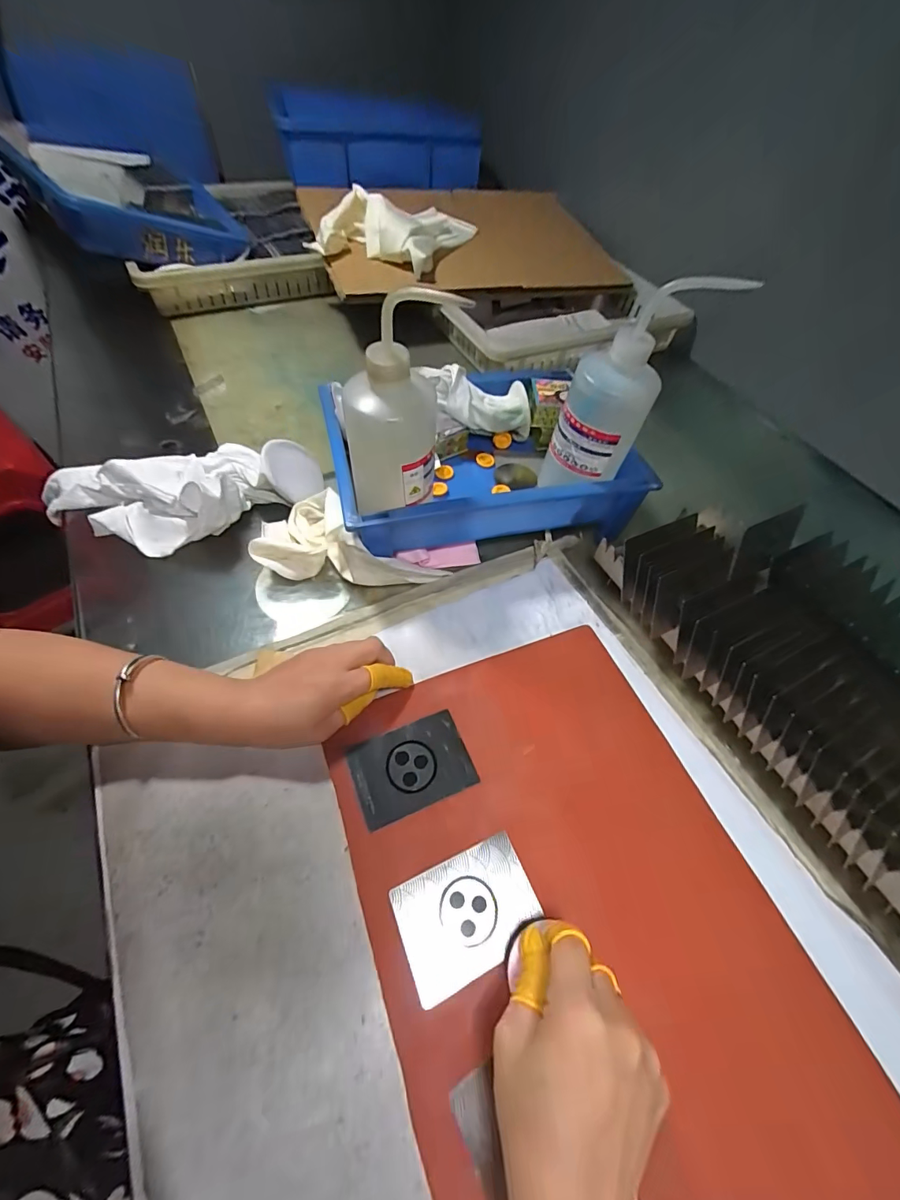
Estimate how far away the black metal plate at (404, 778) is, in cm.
33.8
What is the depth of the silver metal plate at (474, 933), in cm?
29.0
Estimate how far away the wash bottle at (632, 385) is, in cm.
39.2
